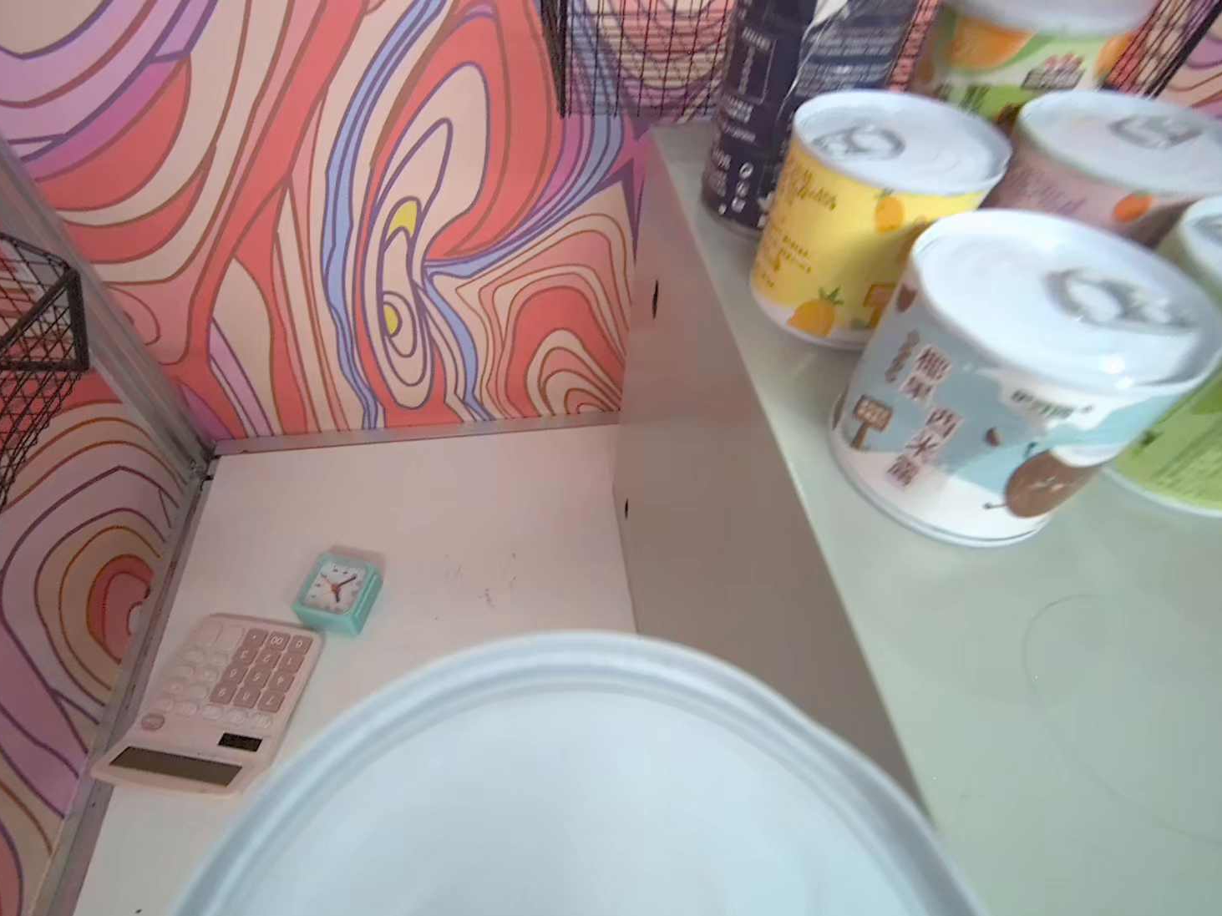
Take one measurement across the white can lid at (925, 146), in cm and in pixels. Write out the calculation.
Actual size ≈ 7.4 cm
Endpoints: (793, 124), (1008, 160)
Size in the image = √((1008 - 793)² + (160 - 124)²) = 218 px
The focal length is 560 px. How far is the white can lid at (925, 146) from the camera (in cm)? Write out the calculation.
Depth = focal length · actual size / size in the image = 560 · 7.4 / 218 = 19.0 cm
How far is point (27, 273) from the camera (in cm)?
48.7
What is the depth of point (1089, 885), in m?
0.126
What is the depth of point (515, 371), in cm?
67.0
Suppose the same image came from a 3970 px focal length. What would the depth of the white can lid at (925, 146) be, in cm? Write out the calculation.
Depth = focal length · actual size / size in the image = 3970 · 7.4 / 218 = 134.8 cm
